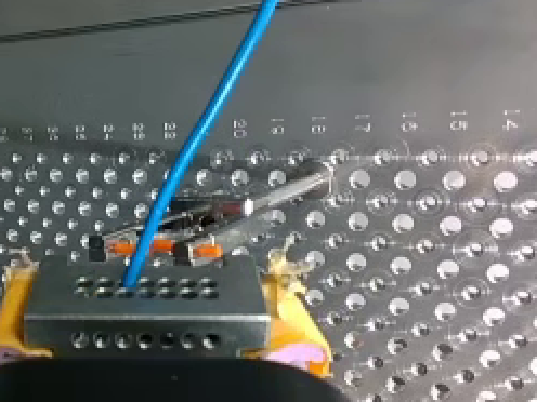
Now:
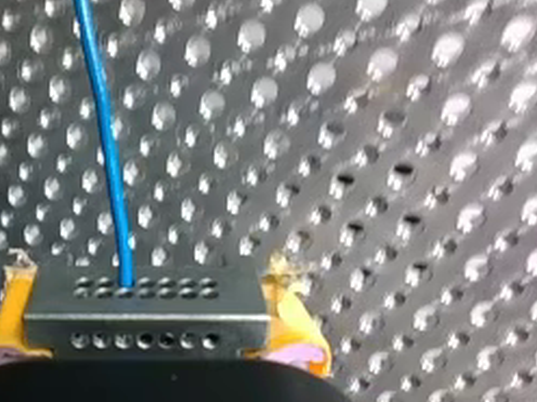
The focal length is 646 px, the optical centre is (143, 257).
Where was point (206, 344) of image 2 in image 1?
moved
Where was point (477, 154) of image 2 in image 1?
out of view
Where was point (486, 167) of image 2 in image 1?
out of view
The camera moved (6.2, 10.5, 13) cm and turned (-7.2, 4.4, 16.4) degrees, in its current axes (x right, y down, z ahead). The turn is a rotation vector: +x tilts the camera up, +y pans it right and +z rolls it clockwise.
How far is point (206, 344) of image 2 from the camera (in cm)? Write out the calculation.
Match in image 1: it moved, so can't triangulate
Depth ≈ 11.4 cm
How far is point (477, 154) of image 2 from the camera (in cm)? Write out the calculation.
Match in image 1: out of view, so can't triangulate
Depth ≈ 21.9 cm
